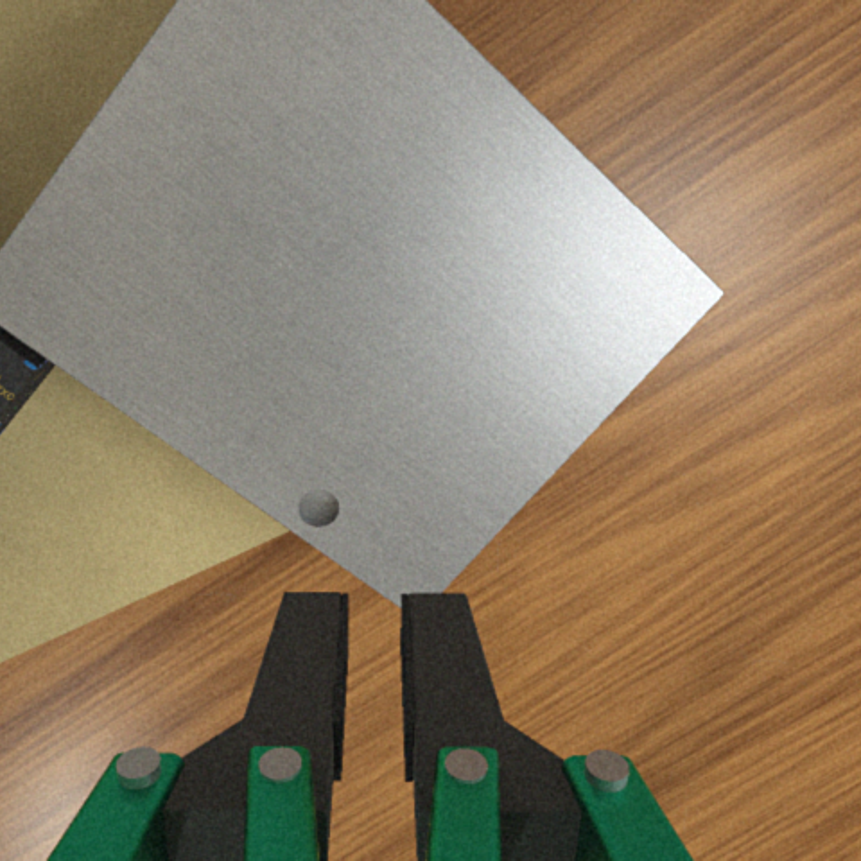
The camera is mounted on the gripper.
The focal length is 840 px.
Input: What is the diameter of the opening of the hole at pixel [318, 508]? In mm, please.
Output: 15 mm
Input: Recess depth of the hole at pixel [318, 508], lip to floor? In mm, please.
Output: 6 mm
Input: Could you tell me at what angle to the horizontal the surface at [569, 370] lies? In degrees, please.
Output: 0 degrees
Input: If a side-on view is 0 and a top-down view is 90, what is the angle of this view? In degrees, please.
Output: 69 degrees
